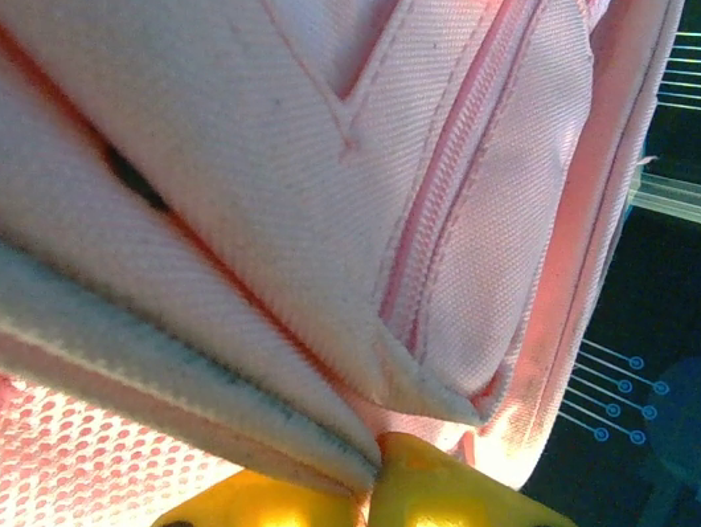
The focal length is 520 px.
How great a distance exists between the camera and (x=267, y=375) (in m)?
0.066

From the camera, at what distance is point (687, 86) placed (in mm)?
606

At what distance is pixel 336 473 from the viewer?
0.072 m

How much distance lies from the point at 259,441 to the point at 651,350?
2.511ft

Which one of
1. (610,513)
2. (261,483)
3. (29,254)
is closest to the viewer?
(29,254)

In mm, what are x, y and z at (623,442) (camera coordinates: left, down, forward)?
(-357, 234, 659)

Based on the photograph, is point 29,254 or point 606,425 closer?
point 29,254

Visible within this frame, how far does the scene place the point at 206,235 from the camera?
0.066m

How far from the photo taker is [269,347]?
2.62 inches

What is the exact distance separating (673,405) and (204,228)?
0.759 meters

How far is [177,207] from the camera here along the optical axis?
2.49 inches

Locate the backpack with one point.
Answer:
[262, 160]

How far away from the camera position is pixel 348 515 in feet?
0.211

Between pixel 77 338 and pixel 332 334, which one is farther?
pixel 332 334

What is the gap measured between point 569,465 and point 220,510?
2.363 feet

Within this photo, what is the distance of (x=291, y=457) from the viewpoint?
7.0cm

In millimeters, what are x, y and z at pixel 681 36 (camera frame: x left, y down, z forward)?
(-358, -245, 556)

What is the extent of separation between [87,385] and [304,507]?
32mm
